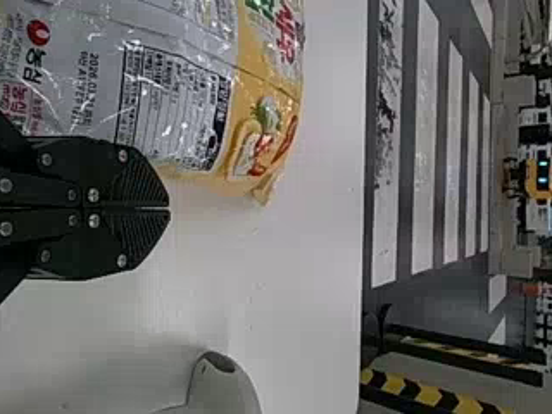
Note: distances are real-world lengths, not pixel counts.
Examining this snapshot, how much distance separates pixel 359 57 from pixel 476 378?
2.202 metres

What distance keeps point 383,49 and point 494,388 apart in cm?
209.7

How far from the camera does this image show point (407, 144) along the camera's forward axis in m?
2.775

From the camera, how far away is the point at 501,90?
5594 mm

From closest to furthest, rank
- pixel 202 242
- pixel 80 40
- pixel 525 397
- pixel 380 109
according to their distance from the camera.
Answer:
pixel 80 40, pixel 202 242, pixel 525 397, pixel 380 109

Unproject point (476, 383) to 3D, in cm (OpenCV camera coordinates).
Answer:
(109.3, 96.3, 199.8)

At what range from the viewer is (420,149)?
2990 millimetres

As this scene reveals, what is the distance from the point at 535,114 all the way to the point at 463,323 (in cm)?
545.4

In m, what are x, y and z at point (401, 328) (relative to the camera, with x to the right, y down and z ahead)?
(0.821, 0.799, 2.435)

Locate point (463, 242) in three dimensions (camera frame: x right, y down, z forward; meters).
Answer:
(2.124, 0.401, 4.185)

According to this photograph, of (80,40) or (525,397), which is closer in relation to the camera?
(80,40)

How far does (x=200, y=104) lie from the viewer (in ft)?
0.672

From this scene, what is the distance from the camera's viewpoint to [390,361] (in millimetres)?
2252

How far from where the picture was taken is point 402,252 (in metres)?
2.727

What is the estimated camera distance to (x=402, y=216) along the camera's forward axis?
271.5 cm

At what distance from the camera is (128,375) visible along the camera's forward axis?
245 millimetres

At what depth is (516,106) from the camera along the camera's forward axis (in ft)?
18.585

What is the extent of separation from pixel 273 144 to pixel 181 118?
0.082 meters

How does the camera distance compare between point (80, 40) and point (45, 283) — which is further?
point (45, 283)

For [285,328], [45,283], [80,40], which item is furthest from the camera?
[285,328]

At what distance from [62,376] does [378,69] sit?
2.459 metres

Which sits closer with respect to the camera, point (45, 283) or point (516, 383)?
point (45, 283)

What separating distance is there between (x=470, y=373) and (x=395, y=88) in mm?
1861
